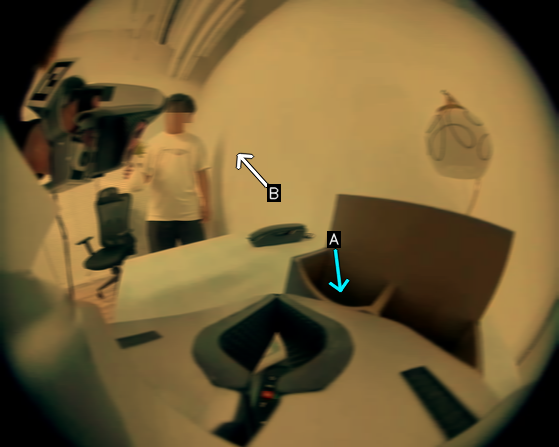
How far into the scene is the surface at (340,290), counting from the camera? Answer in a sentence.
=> The depth is 12.7cm.
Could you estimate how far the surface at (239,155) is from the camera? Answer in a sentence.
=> It's about 80.1cm away.
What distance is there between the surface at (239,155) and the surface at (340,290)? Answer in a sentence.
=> I'd say 92.8cm.
